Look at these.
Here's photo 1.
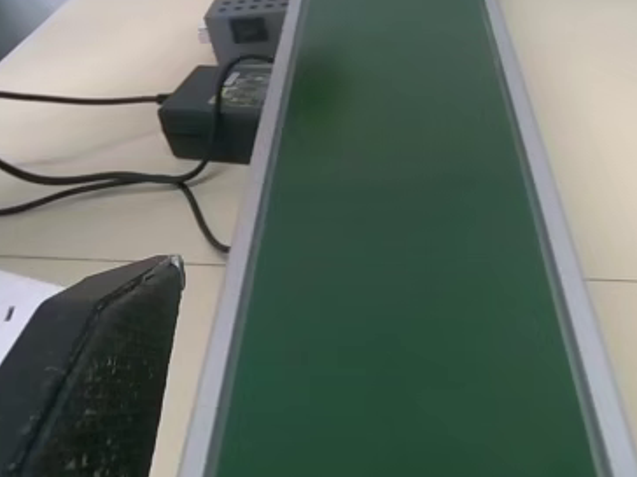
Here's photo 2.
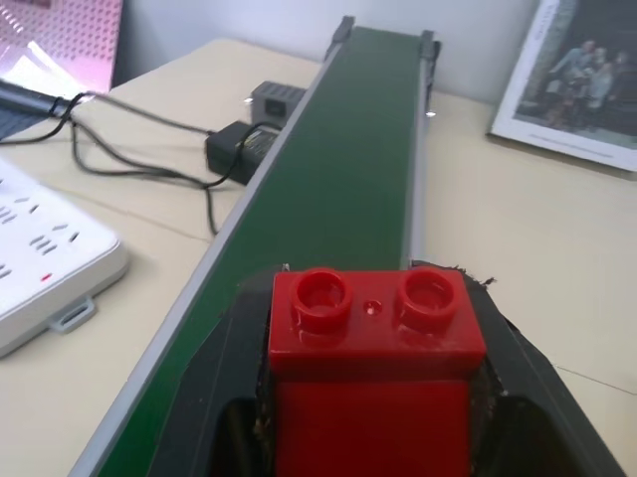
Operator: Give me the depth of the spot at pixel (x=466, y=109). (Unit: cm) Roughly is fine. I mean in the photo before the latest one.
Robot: 24
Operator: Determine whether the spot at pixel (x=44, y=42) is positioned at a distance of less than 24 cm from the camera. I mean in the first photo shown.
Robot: Nope
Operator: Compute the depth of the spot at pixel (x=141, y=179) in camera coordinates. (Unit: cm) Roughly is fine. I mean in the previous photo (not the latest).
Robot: 38
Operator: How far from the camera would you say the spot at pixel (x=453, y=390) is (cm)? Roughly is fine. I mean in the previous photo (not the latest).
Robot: 16
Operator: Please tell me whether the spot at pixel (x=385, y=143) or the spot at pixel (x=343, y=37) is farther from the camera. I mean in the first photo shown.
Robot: spot at pixel (x=343, y=37)
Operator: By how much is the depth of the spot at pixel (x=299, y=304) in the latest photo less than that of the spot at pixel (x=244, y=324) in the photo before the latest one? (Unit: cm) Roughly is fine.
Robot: 12
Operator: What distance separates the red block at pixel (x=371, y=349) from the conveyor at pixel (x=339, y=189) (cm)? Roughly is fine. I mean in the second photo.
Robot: 17
